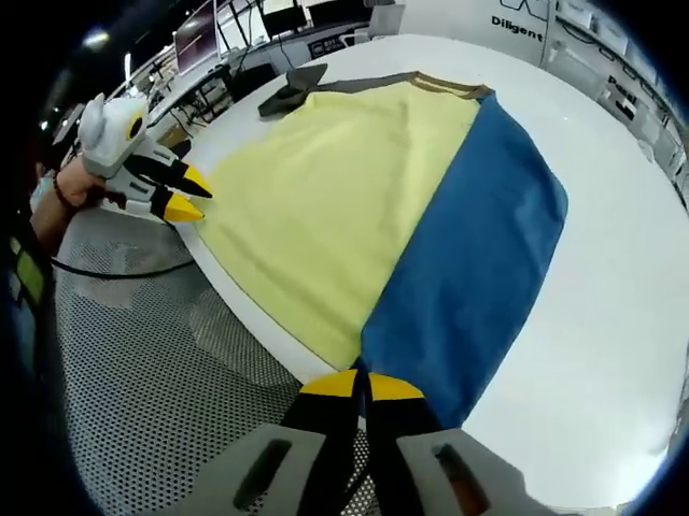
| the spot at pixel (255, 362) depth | 6 inches |
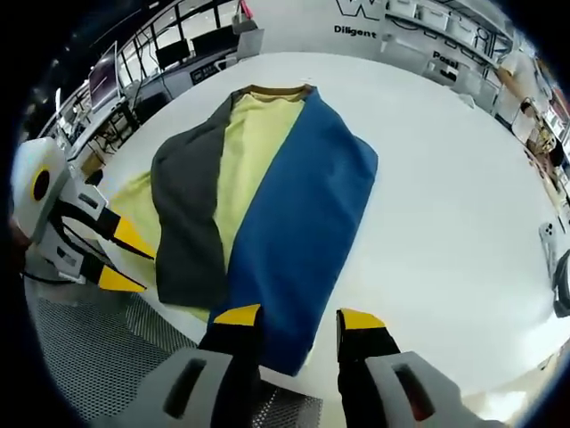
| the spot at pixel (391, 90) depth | 15 inches |
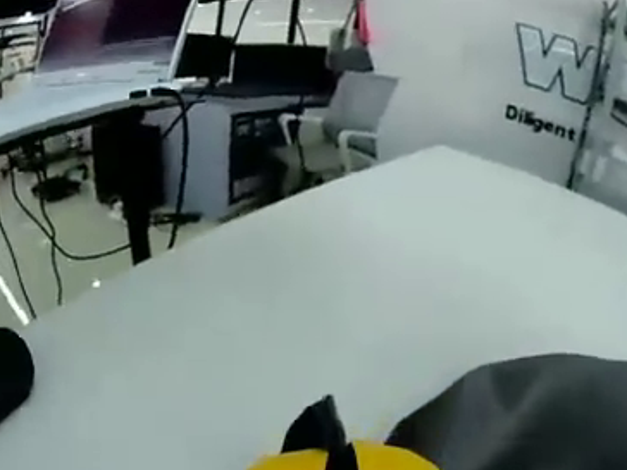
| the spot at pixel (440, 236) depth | 15 inches |
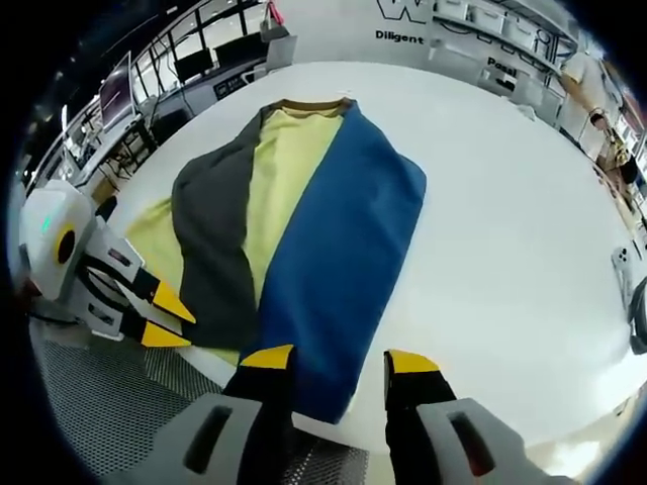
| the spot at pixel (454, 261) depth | 7 inches |
